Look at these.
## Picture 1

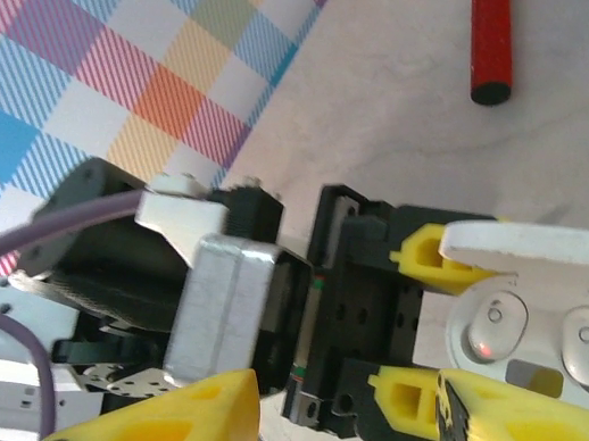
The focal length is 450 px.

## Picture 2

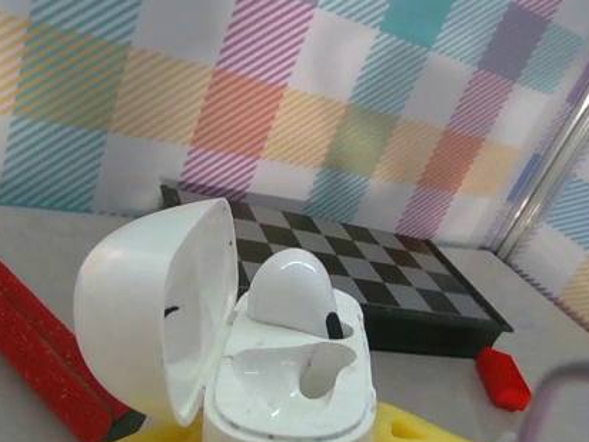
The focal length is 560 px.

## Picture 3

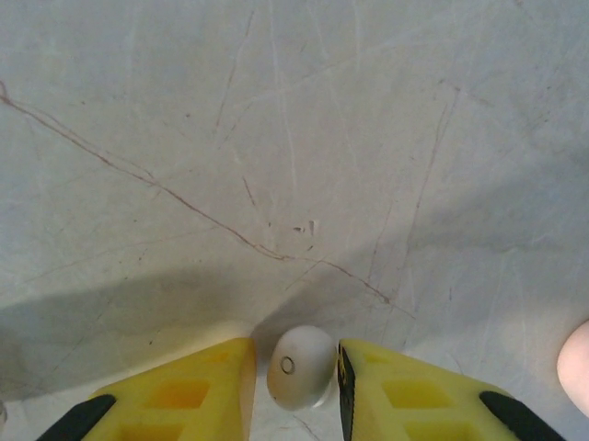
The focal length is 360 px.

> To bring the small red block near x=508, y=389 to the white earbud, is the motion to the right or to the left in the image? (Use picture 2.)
Left
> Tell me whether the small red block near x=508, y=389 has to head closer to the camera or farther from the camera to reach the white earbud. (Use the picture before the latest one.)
Closer
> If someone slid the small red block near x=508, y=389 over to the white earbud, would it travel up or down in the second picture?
Up
